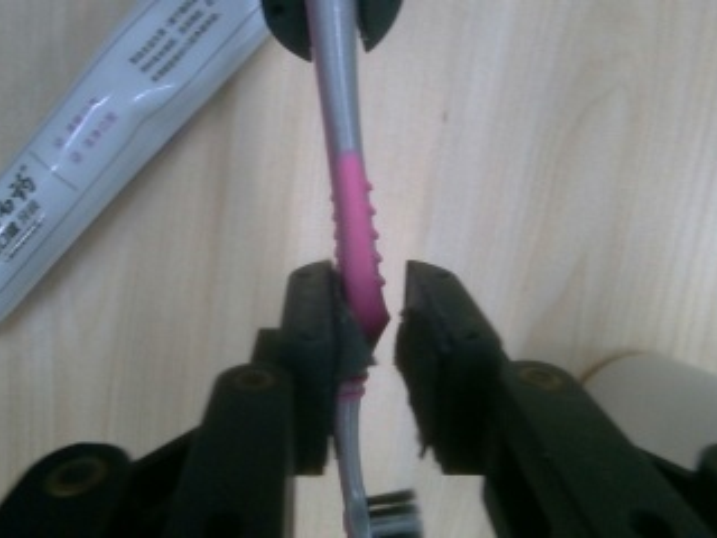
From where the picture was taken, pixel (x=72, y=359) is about 18.2 centimeters away.
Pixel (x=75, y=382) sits 18.4 centimeters from the camera.
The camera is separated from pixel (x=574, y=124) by 19.7 centimeters.
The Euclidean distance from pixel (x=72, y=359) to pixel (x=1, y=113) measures 9.3 centimeters.
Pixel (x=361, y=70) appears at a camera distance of 17.8 centimeters.
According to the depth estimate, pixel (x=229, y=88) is 17.2 centimeters from the camera.
